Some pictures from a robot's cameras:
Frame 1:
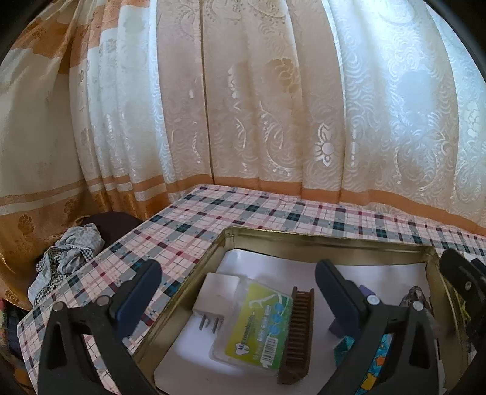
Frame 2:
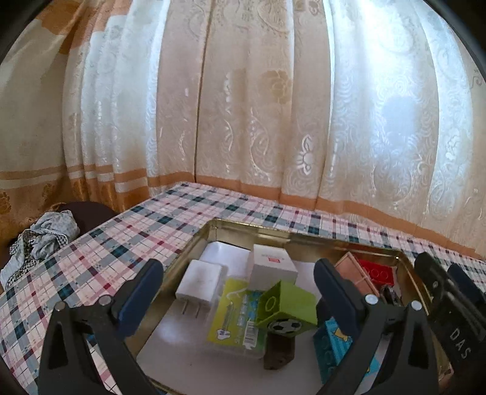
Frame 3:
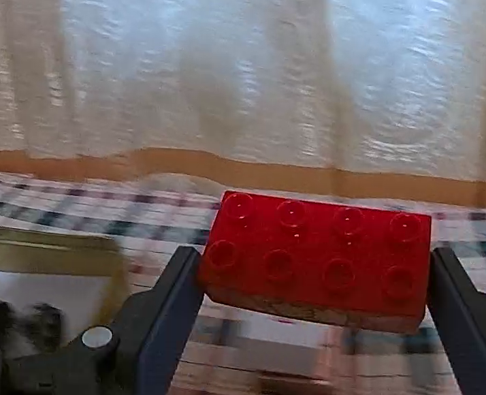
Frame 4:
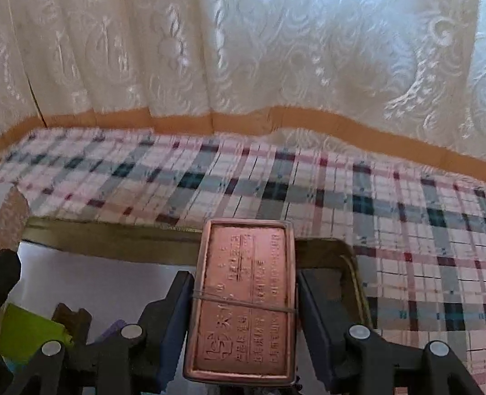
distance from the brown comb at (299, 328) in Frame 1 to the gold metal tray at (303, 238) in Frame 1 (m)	0.101
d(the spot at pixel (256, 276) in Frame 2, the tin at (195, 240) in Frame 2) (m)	0.087
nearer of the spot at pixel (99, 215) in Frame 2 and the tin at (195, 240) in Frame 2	tin at (195, 240) in Frame 2
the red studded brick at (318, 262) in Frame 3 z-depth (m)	0.107
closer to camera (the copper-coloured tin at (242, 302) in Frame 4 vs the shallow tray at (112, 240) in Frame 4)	copper-coloured tin
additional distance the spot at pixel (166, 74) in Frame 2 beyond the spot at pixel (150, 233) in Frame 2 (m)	0.067
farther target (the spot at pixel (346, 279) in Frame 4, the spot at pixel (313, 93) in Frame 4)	spot at pixel (313, 93) in Frame 4
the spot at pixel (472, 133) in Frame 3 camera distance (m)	0.352
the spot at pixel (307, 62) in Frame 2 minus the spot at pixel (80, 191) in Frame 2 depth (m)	-0.429
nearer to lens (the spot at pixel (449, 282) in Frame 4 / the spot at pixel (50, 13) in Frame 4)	spot at pixel (449, 282) in Frame 4
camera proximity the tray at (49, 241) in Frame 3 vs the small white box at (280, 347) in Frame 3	small white box
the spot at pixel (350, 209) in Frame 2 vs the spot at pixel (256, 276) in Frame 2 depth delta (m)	0.221
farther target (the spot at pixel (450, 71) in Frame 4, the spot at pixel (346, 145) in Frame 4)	spot at pixel (346, 145) in Frame 4
